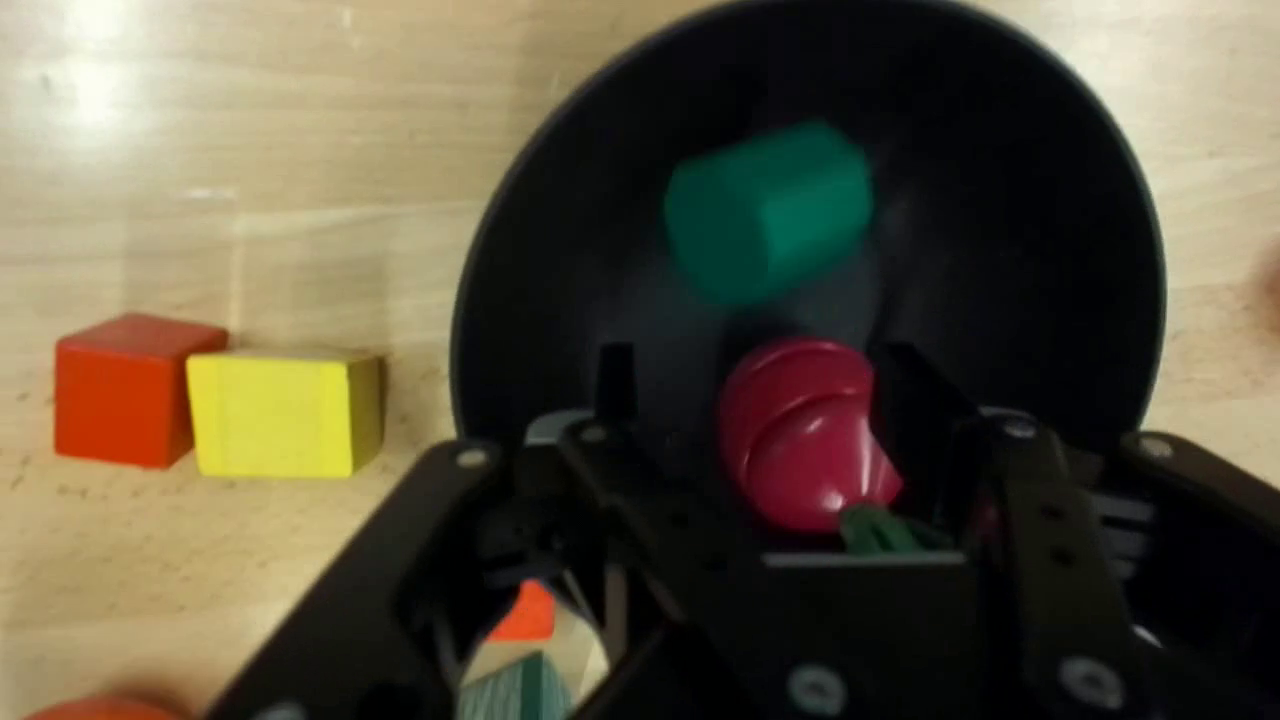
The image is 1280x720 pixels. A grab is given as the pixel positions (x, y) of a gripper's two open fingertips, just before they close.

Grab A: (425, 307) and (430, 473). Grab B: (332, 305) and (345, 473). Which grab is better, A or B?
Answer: B

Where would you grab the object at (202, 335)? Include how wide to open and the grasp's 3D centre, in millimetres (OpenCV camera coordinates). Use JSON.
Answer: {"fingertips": [[231, 274], [233, 484]], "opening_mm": 64, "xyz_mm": [-119, 6, 213]}

